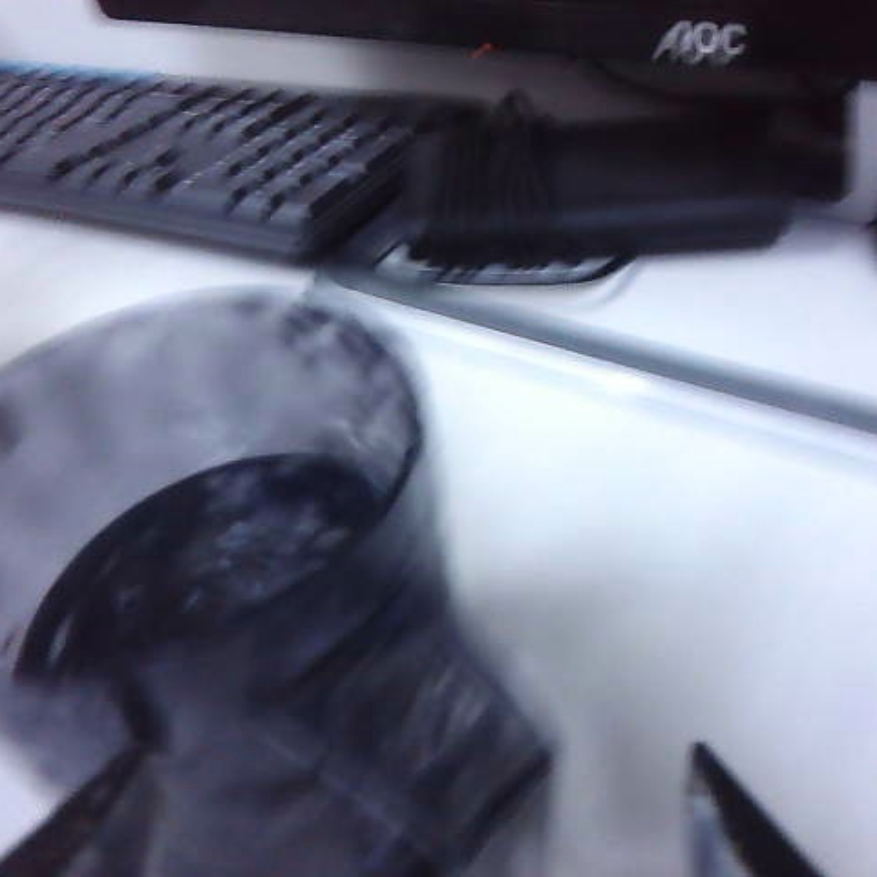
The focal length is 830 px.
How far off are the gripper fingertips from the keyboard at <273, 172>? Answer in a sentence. Distance from the claw tips to the keyboard at <273, 172> is estimated at 30.8 centimetres.
